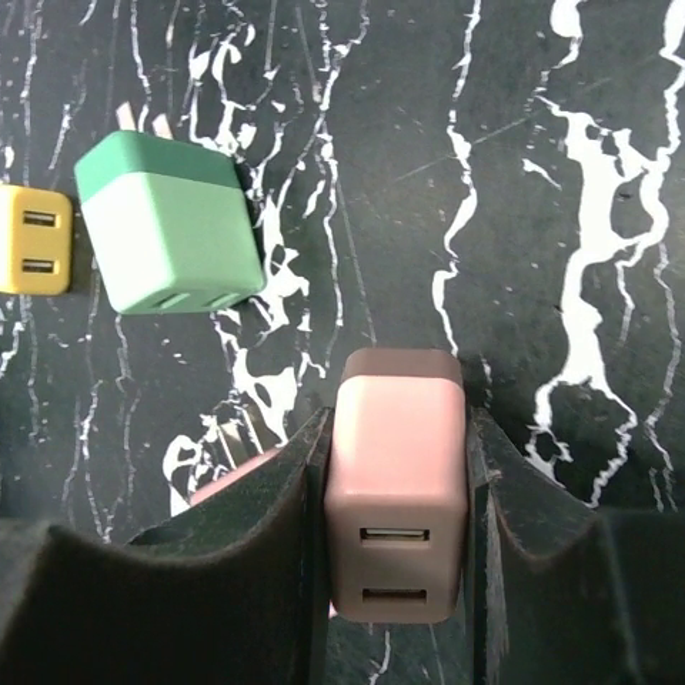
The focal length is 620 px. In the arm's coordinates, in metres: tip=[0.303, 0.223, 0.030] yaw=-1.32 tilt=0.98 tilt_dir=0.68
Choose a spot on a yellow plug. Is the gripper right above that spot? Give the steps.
Yellow plug: pixel (9, 221)
Where the gripper would land: (441, 413)
Offset right in the picture ≈ -0.166 m
Offset up in the picture ≈ 0.063 m
Picture right, in the arm's axes = (cos(yaw), sin(yaw)) = (cos(-1.32), sin(-1.32)) = (0.248, -0.969)
Picture up, in the arm's axes = (-sin(yaw), cos(yaw)) = (0.969, 0.248)
Move = offset right · picture right + offset up · picture up = -0.166 · (0.248, -0.969) + 0.063 · (0.969, 0.248) = (0.020, 0.176) m
Target = tip + move = (0.303, 0.223) + (0.020, 0.176) = (0.323, 0.399) m
Distance to move = √(0.020² + 0.176²) = 0.177 m
Lined up (within 0.02 m)? 0.177 ≥ 0.02, so no
